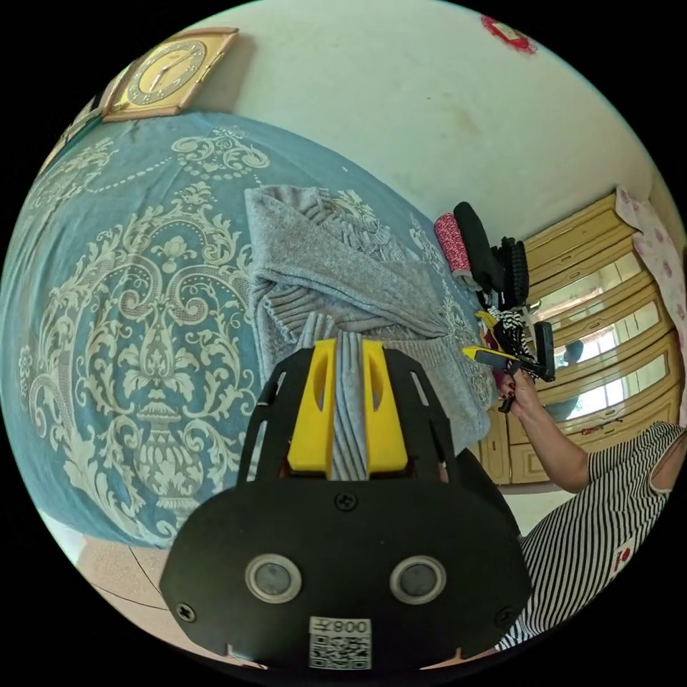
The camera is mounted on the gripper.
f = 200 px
Does the surface at (x=201, y=300) lie farther from the camera than the surface at (x=497, y=423)?
[A] No [B] Yes
Answer:
[A] No
Does the surface at (x=428, y=182) lie farther from the camera than the surface at (x=416, y=295)?
[A] No [B] Yes
Answer:
[B] Yes
Estimate the camera's range to the surface at (x=233, y=233).
[A] 0.260 meters [B] 0.496 meters [C] 0.947 meters [D] 0.136 meters
Answer:
[A] 0.260 meters
Please estimate how far the surface at (x=283, y=283) lies from the surface at (x=201, y=300).
[A] 0.418 meters [B] 0.112 meters [C] 0.216 meters [D] 0.058 meters
Answer:
[B] 0.112 meters
Estimate, in the real 3D scene, the distance from the surface at (x=428, y=182) to the surface at (x=308, y=279).
[A] 1.031 meters [B] 0.611 meters
Answer:
[A] 1.031 meters
How far is the surface at (x=283, y=283) from me, looking through this camera?
[A] 0.028 meters [B] 0.058 meters [C] 0.123 meters [D] 0.259 meters
Answer:
[D] 0.259 meters
